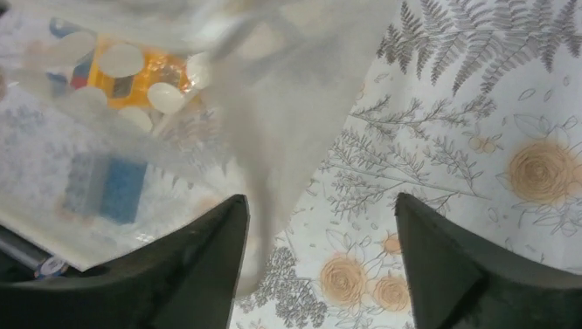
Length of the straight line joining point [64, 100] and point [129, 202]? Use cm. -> 17.7 cm.
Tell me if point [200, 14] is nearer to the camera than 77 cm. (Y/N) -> Y.
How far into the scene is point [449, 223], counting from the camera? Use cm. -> 10.3 cm.
